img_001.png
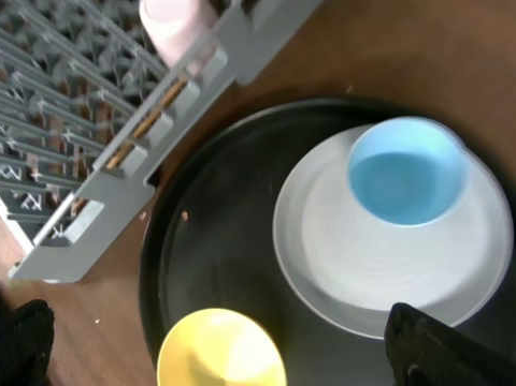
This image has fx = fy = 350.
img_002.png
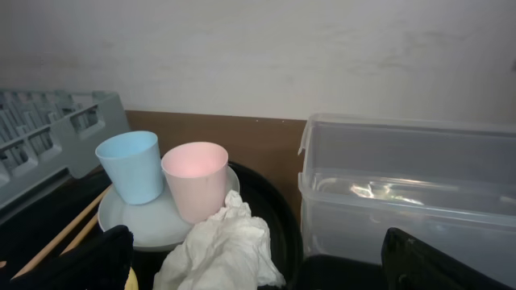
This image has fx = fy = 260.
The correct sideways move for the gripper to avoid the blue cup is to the right.
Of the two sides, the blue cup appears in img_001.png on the right.
